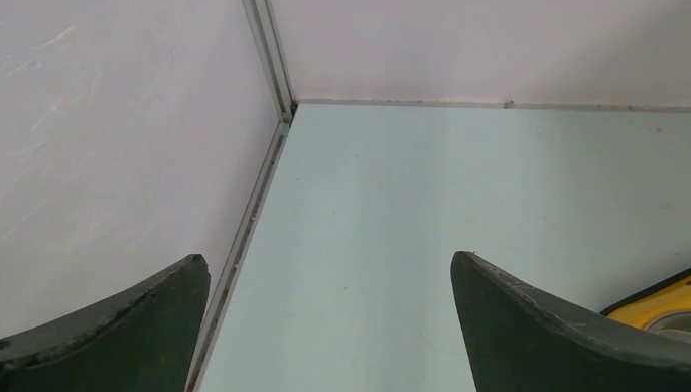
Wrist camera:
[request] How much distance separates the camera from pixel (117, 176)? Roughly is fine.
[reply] I'd say 0.40 meters.
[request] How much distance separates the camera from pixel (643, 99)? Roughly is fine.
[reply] I'd say 0.66 meters.
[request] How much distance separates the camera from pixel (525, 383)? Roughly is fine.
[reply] I'd say 0.09 meters.
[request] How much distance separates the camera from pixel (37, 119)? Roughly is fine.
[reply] I'd say 0.31 meters.
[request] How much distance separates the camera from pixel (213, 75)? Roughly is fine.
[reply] I'd say 0.55 meters.
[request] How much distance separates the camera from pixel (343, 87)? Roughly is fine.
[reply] I'd say 0.74 meters.
